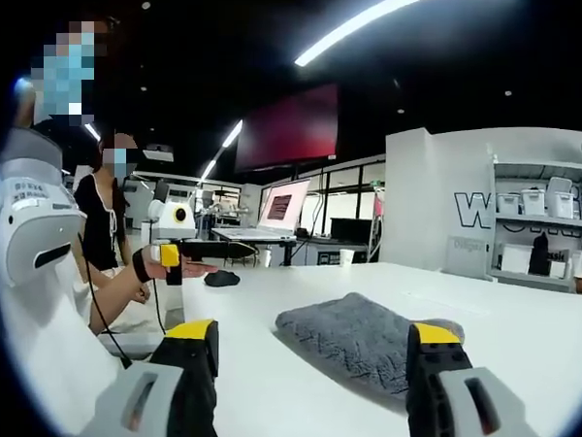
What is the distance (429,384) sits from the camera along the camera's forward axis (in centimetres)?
4.4

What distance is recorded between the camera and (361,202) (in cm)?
406.8

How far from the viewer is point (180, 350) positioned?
0.07m

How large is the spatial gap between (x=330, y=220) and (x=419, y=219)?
8.131ft

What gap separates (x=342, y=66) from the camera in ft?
5.88

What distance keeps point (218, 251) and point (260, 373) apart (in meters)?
0.20

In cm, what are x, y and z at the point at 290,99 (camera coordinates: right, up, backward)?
(-1.2, 56.4, -85.3)

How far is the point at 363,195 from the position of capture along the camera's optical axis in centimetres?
404.7

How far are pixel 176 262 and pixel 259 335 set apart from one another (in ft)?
0.55

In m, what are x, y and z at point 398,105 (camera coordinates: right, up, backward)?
(1.394, 1.560, -2.176)

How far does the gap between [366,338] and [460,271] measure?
1.89 meters

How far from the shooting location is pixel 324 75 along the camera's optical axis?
1995 millimetres

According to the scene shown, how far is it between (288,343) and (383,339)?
0.447ft

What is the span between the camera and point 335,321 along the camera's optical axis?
10.51 inches

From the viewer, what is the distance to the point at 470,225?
1.83m

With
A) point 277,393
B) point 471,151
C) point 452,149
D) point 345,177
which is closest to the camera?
point 277,393

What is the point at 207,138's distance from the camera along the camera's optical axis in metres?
3.95

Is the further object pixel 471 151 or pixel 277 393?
pixel 471 151

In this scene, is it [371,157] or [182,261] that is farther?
[371,157]

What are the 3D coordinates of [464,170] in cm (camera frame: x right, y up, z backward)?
(226.8, 69.7, -194.3)

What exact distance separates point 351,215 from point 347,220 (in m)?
0.40

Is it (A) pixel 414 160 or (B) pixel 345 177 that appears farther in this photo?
(B) pixel 345 177

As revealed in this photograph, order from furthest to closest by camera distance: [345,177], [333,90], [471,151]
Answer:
[345,177], [471,151], [333,90]
